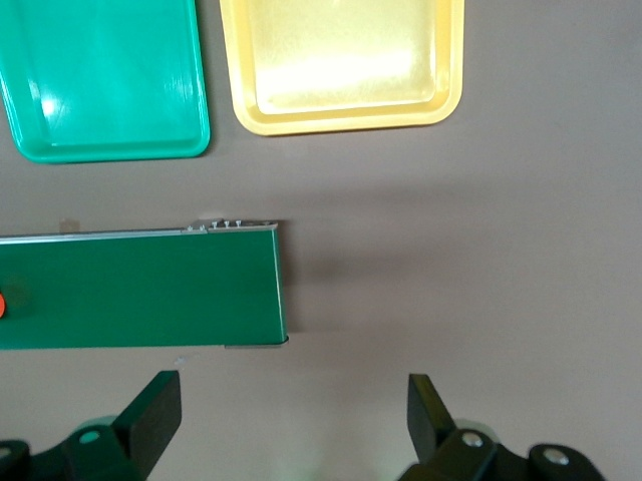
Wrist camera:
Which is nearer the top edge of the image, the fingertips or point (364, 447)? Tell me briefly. The fingertips are closer to the top edge than point (364, 447).
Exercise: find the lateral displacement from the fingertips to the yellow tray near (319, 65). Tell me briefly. Probably 0.9 centimetres to the right.
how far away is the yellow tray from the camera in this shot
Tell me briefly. Close to 46.3 centimetres.
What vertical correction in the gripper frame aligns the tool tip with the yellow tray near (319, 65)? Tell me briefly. Go 23.5 centimetres up.
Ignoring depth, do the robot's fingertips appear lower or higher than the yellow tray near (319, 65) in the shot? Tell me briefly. The robot's fingertips are lower in the shot.
